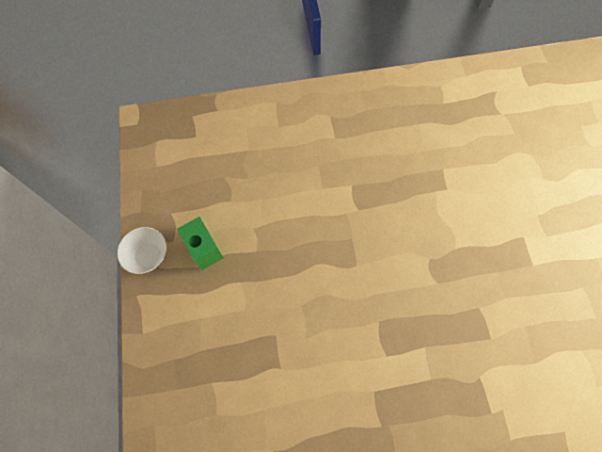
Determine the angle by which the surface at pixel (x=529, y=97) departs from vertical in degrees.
~90 deg
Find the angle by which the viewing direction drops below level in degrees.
~68 deg
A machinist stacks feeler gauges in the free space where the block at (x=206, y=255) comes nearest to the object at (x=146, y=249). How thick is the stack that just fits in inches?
~1.1 inches
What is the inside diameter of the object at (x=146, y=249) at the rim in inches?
~3.3 inches
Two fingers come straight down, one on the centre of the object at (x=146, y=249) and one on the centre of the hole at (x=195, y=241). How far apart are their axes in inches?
~4.0 inches
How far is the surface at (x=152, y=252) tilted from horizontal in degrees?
~0 deg
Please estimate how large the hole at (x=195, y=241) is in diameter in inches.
~0.9 inches
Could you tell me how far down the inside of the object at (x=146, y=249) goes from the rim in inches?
~1.2 inches
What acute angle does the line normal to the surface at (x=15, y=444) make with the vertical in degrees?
~90 deg
